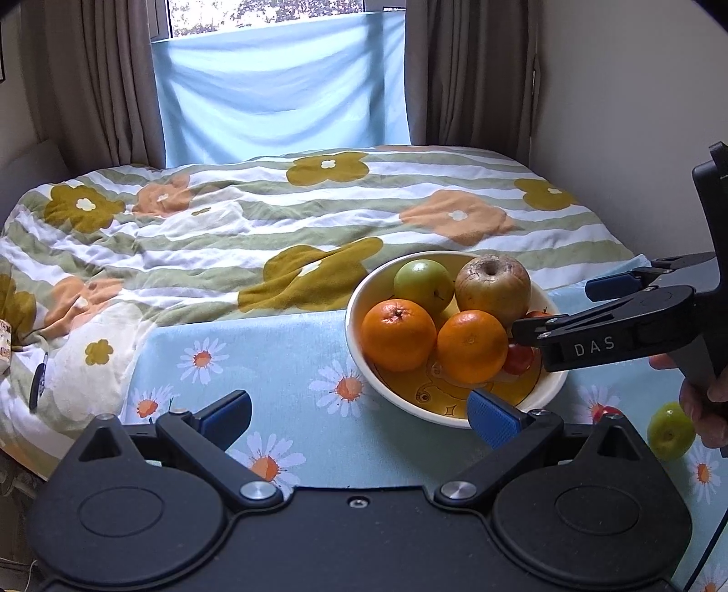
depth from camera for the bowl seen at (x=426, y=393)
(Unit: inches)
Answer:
10.5
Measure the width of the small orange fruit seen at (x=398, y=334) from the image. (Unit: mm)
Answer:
59
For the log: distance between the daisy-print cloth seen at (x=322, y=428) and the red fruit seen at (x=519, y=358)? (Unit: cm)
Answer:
17.1
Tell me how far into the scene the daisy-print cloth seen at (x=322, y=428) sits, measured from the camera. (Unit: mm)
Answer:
255
